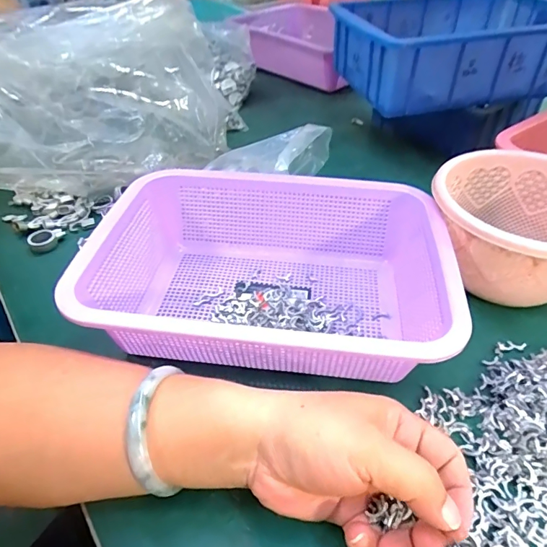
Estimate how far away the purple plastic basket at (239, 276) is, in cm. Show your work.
Opposite edges: (54, 289), (473, 325)
Physical size ≈ 33.6 cm
Size in pixels = √((473 - 54)² + (325 - 289)²) = 421 px
Focal length ≈ 430 px
Depth = focal length · physical size / size in pixels = 430 · 33.6 / 421 = 34.3 cm
